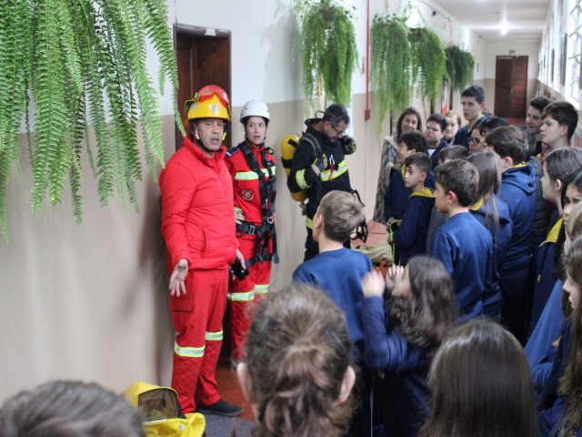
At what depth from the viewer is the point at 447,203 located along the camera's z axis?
2.88m

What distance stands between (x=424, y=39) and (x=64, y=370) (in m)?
5.34

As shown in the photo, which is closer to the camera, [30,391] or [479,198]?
[30,391]

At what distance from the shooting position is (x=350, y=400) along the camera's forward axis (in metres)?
1.34

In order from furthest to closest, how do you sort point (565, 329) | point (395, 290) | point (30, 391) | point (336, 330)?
point (395, 290), point (565, 329), point (336, 330), point (30, 391)

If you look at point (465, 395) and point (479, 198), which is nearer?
point (465, 395)

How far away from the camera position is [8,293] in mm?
2244

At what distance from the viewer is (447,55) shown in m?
9.54

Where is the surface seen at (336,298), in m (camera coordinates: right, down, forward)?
(0.17, 0.30, 2.43)

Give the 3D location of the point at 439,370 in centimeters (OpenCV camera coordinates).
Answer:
(34, 35, 150)

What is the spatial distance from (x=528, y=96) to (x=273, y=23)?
66.2ft

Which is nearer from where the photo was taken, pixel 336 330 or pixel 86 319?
pixel 336 330

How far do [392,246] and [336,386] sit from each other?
3.34m

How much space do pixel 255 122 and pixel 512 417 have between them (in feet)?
8.78

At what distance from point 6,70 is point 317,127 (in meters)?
3.10

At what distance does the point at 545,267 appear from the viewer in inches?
105

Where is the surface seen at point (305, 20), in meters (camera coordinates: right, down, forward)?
(0.11, -1.48, 4.86)

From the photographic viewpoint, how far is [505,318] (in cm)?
340

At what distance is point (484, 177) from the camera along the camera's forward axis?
306 centimetres

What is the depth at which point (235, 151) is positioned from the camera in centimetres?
376

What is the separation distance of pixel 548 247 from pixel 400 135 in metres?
2.49

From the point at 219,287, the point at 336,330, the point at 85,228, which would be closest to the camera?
the point at 336,330

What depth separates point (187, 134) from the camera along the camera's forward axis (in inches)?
143
